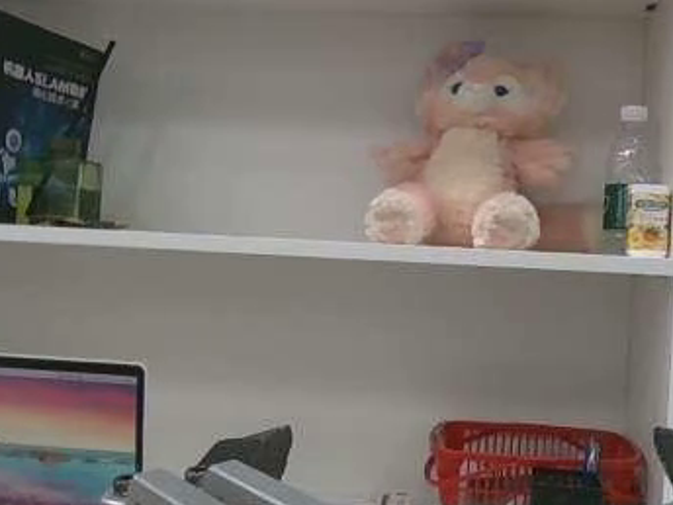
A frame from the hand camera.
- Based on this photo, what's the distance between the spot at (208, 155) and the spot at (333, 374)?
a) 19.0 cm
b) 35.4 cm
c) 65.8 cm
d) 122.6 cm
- b
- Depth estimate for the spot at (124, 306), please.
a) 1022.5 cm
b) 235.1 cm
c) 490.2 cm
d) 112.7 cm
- d
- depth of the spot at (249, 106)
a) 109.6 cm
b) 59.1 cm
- a
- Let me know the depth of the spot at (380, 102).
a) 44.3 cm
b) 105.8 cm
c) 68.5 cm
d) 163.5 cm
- b
